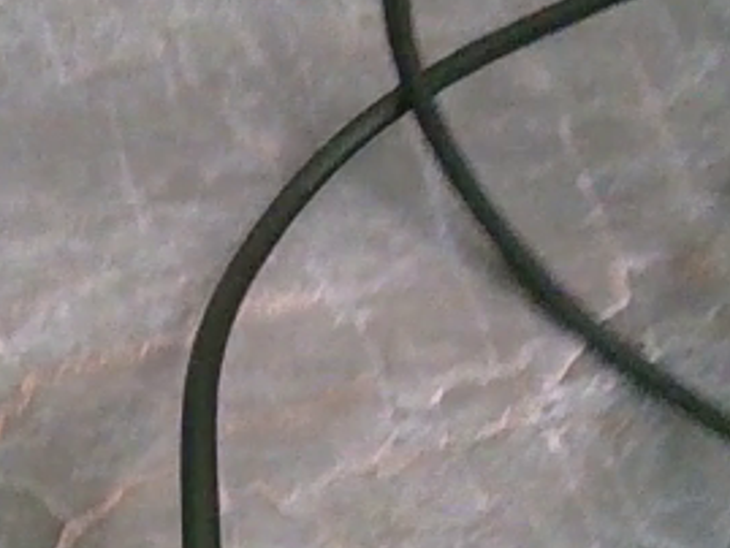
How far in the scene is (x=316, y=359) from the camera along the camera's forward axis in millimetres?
125

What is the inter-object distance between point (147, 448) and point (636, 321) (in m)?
0.065

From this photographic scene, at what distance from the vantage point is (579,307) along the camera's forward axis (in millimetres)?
137

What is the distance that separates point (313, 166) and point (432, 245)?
0.018m

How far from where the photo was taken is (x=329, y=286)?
0.418 feet

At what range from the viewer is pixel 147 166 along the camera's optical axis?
122 mm

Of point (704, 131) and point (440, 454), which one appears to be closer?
point (440, 454)

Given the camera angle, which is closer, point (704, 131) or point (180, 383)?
point (180, 383)

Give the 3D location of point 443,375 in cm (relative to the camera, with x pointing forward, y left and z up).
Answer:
(13.0, -0.9, -1.2)

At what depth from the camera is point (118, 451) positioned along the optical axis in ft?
0.374

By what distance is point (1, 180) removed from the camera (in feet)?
0.378

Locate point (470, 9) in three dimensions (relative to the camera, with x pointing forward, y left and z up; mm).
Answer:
(143, -13, 34)

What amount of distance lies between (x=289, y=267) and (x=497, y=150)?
33 millimetres

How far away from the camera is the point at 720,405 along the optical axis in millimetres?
144

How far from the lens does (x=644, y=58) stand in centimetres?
15.1

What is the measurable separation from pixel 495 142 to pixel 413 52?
0.053 feet

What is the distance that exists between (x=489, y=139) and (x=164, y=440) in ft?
0.186

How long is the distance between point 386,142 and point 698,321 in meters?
0.048

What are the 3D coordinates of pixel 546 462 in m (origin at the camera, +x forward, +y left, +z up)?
(0.133, -0.022, -0.023)

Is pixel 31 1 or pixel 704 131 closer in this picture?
pixel 31 1

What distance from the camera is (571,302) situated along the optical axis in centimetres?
13.6
